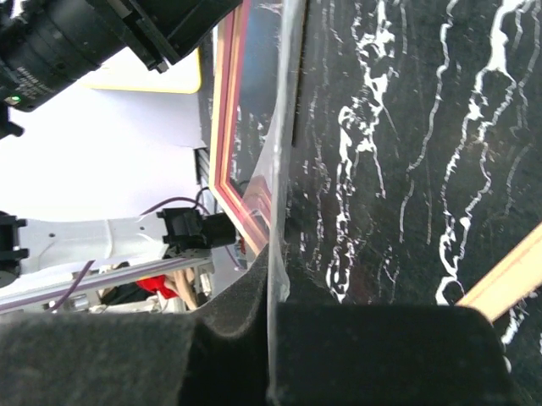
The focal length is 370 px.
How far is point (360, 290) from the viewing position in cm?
35.4

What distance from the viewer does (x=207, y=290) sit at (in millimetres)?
1140

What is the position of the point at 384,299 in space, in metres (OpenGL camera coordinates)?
(0.102, -0.086, -0.321)

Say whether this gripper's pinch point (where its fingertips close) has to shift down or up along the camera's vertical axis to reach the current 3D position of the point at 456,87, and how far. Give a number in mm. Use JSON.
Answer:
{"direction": "up", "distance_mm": 90}

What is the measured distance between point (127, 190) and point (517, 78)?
0.872 meters

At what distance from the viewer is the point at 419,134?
24.9 cm

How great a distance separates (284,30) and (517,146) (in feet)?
0.972

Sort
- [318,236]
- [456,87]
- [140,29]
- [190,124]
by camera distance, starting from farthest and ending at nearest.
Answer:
[190,124] > [318,236] > [140,29] > [456,87]

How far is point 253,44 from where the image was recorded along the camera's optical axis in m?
0.484

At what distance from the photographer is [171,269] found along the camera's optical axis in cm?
91.4

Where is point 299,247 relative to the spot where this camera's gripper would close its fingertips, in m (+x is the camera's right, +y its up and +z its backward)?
(0.034, -0.038, -0.320)

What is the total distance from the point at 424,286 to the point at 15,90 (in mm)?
347

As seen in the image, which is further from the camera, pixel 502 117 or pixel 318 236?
pixel 318 236

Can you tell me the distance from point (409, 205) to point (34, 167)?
2.681 ft

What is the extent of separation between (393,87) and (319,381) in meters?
0.270

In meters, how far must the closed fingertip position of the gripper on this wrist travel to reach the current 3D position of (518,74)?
0.154

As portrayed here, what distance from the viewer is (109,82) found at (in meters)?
0.752

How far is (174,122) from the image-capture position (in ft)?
2.882

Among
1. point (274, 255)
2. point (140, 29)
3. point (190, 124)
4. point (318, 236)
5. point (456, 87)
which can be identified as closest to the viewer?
point (274, 255)

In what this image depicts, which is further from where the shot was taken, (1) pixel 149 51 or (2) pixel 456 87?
(1) pixel 149 51

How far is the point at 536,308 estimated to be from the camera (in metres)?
0.191

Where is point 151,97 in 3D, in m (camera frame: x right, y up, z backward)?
(-0.264, 0.234, -0.836)

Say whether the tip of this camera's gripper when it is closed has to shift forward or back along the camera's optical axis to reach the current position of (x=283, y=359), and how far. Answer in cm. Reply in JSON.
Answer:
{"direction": "back", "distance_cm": 11.6}

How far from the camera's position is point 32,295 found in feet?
2.537

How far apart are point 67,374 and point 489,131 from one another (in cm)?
22.7

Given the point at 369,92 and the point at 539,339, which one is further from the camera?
the point at 369,92

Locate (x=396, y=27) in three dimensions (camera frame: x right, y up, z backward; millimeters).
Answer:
(88, 123, -252)
